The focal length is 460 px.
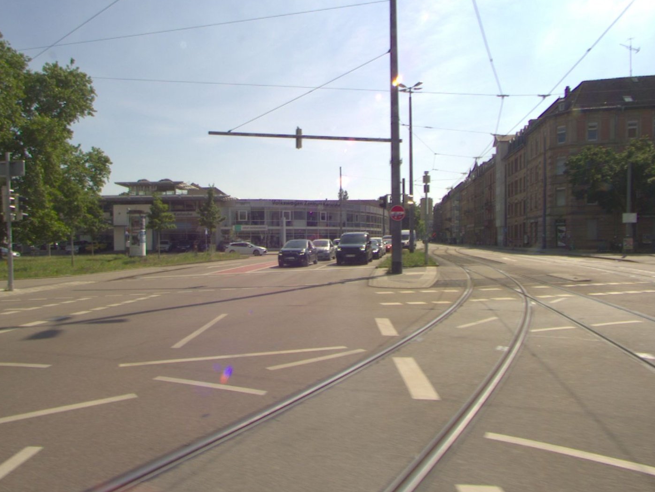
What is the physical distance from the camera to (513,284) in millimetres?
16119

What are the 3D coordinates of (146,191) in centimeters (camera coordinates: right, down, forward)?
(-2850, -819, 7017)

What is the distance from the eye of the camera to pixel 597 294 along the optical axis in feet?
44.6

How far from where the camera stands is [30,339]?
669 cm

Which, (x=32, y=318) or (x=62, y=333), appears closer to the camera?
(x=62, y=333)

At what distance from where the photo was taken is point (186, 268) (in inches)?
1046

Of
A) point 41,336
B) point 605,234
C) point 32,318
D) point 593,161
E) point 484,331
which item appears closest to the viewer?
point 41,336

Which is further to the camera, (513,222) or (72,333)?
(513,222)

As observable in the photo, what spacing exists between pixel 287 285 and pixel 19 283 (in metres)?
10.2

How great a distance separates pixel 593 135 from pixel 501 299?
58.1m

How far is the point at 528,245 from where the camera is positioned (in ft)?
224

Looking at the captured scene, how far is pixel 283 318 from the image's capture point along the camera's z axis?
8.70 metres

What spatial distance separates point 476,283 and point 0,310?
554 inches

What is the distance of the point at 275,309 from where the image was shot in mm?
9887

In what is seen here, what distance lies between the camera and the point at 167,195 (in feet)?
203

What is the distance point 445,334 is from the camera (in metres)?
7.65

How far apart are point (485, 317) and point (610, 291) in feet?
23.7

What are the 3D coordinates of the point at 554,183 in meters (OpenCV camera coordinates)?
(26.60, -7.06, 57.74)

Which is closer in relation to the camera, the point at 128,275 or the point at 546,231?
the point at 128,275

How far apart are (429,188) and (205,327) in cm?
1934

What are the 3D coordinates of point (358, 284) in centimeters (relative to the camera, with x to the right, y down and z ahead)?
(96, 120, 1526)

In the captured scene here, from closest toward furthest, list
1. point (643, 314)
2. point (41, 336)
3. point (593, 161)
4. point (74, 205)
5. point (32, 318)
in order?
1. point (41, 336)
2. point (32, 318)
3. point (643, 314)
4. point (74, 205)
5. point (593, 161)

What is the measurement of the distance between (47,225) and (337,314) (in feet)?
134
